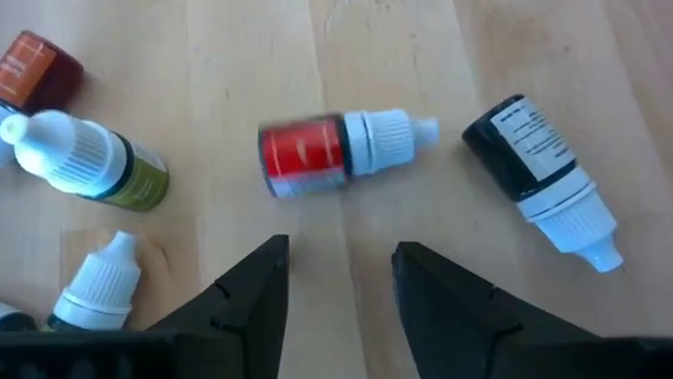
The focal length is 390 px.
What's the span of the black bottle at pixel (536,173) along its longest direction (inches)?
2.1
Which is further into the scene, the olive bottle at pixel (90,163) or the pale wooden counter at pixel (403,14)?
pale wooden counter
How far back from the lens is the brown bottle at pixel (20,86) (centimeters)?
11.8
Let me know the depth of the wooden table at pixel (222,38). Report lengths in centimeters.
13.7
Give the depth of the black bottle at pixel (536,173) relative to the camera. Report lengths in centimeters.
9.8
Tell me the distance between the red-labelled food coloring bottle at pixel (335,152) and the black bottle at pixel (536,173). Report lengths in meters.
0.051
